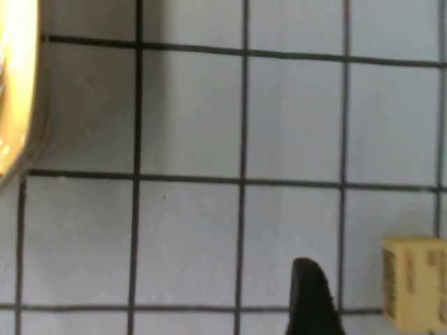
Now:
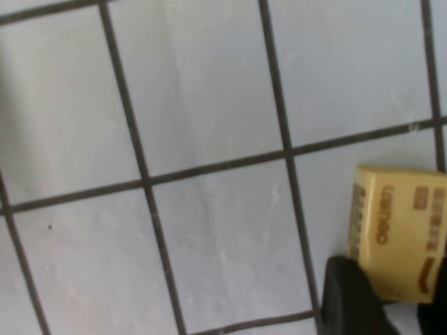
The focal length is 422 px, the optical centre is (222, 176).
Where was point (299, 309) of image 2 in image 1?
hidden
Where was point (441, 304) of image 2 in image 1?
on the gripper
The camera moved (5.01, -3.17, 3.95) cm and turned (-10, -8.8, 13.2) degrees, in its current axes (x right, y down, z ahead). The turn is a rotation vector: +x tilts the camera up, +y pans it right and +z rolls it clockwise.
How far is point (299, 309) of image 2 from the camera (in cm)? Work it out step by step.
In image 1: hidden, so can't triangulate
Estimated depth: about 12.6 cm
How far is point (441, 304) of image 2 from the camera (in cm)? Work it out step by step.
In image 1: it moves with the camera, so can't triangulate
Estimated depth: about 10.8 cm
